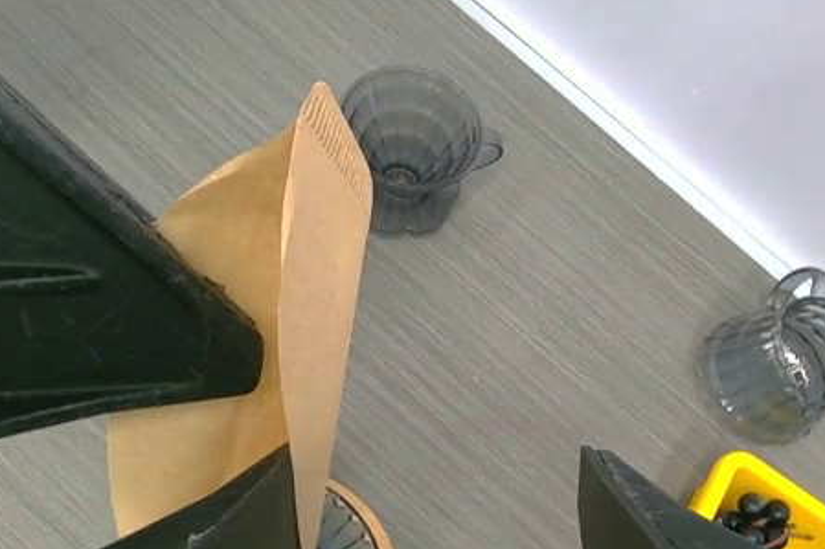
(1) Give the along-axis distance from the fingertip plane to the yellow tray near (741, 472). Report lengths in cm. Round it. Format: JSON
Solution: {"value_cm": 19}
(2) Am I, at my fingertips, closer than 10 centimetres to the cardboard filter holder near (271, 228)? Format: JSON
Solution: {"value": true}
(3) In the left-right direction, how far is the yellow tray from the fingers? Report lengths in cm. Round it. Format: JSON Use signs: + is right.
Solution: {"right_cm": 20}
